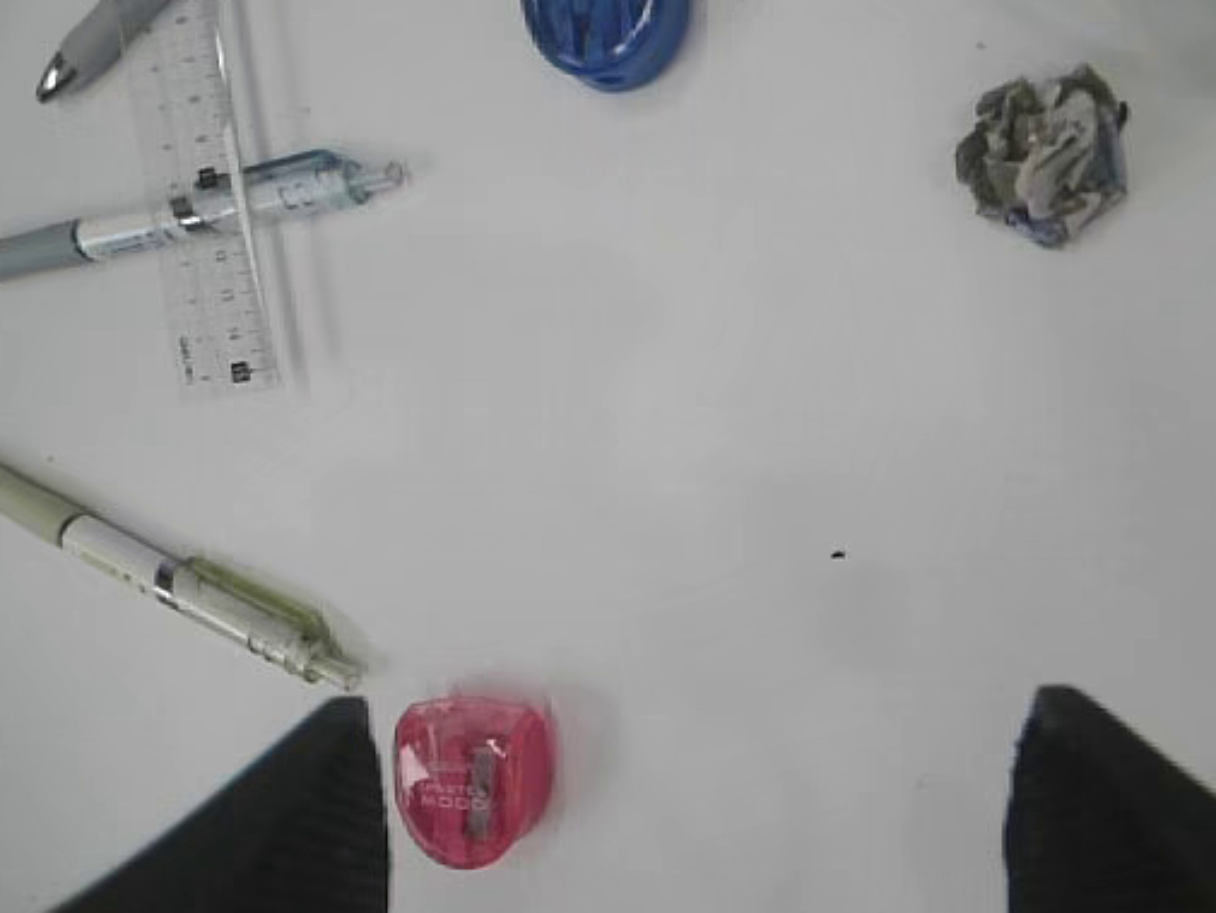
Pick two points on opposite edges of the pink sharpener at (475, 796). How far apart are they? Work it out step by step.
Actual size ≈ 4.2 cm
Edges: (475, 694), (475, 868)
Apparent size = 868 - 694 = 174 px
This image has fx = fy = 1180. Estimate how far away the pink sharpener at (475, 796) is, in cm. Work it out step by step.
Depth = focal length * actual size / apparent size = 1180 * 4.2 / 174 = 28.5 cm
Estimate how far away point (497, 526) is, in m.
0.30
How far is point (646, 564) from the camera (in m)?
0.29
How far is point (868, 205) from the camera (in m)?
0.27
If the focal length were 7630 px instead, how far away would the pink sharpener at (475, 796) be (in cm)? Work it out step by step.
Depth = focal length * actual size / apparent size = 7630 * 4.2 / 174 = 184.2 cm
